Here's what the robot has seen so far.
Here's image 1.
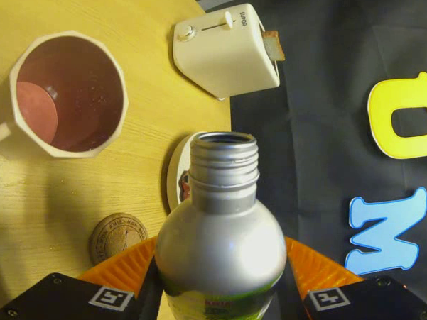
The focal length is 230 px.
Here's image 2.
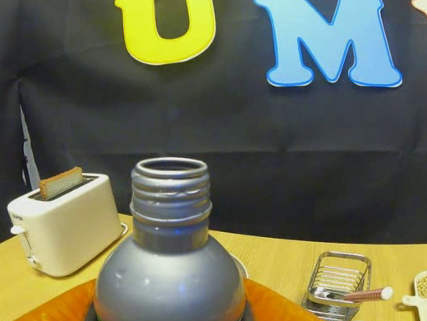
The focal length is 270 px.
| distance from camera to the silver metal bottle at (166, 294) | 3.2in |
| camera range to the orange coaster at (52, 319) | 3.1in |
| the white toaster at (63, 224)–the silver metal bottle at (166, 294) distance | 16.6in |
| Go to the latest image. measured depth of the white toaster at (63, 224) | 16.3in |
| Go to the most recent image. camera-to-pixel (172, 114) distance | 26.9in |
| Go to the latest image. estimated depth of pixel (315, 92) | 22.1in |
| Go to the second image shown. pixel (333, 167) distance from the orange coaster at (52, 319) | 24.1in |
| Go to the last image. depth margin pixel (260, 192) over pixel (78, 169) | 5.0in |
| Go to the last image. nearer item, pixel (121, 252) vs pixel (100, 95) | pixel (121, 252) |
